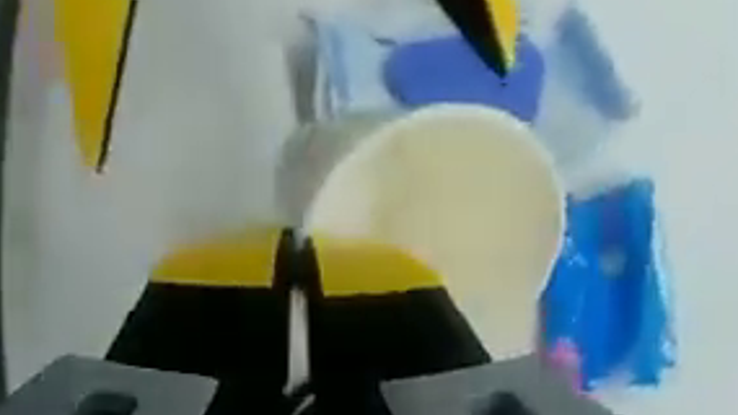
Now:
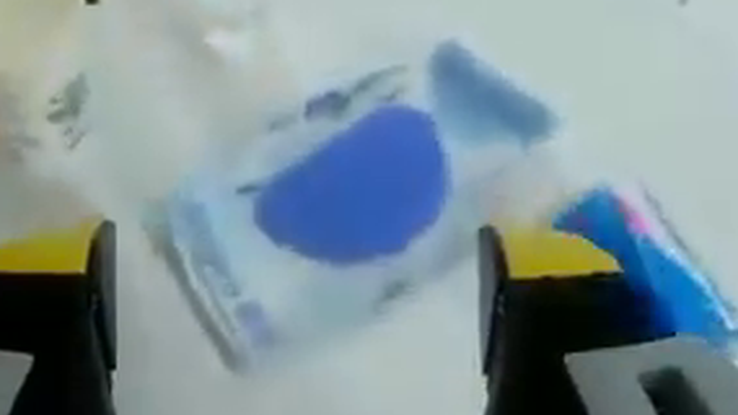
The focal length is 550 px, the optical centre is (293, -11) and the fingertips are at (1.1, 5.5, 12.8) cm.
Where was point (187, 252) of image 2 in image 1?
[323, 69]
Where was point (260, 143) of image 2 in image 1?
[406, 8]
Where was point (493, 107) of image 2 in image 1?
[592, 73]
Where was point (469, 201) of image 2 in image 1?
[548, 139]
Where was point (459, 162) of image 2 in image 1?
[552, 103]
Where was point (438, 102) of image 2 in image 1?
[553, 48]
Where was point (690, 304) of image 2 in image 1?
[652, 317]
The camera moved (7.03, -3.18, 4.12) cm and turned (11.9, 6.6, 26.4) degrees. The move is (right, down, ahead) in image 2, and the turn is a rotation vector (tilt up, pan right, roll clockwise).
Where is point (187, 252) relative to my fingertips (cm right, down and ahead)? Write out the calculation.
Match in image 1: (323, 69)
Lens distortion: too large to triangulate
Depth by eye ≈ 25.4 cm
Right of the camera ≈ -5.4 cm
Down from the camera ≈ 13.4 cm
From the fingertips = (right, down, depth) − fingertips = (-5.4, 13.4, 25.4) − (1.1, 5.5, 12.8) = (-6.5, 7.9, 12.6) cm
Between the fingers? no
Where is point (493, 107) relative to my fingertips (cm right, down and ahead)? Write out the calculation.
Match in image 1: (592, 73)
Lens distortion: too large to triangulate
Depth by eye ≈ 30.3 cm
Right of the camera ≈ 11.7 cm
Down from the camera ≈ 6.9 cm
From the fingertips = (right, down, depth) − fingertips = (11.7, 6.9, 30.3) − (1.1, 5.5, 12.8) = (10.6, 1.4, 17.5) cm
Between the fingers? no
